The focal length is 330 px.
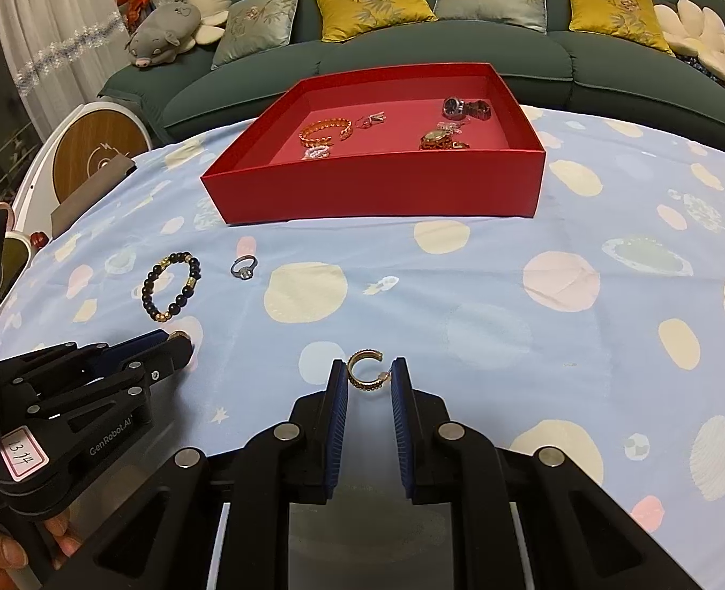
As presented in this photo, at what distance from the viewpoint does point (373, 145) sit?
29.3cm

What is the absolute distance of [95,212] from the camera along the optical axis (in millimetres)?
383

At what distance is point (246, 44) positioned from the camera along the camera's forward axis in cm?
100.2

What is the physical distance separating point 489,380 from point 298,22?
1.51 meters

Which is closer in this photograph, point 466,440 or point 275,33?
point 466,440

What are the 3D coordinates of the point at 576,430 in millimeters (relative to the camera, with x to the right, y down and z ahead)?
(92, 60, 112)

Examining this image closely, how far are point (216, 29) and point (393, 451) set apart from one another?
1734 mm

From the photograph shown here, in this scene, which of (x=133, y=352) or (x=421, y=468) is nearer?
(x=421, y=468)

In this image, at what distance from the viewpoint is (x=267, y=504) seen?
0.06m

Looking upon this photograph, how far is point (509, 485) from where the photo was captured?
6.5 centimetres

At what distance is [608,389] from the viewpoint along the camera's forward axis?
0.385ft

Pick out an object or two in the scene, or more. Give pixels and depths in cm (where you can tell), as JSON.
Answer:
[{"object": "matching gold open hoop", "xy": [365, 370]}, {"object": "dark green sofa", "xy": [476, 50], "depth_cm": 64.0}]

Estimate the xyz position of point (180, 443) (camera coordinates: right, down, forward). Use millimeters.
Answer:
(-98, 80, 145)

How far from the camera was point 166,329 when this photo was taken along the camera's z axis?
19.9 cm

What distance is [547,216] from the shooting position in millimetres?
191

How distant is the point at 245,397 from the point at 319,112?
36.5cm

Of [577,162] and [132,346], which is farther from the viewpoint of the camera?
[577,162]

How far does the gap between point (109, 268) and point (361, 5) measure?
118.4 cm
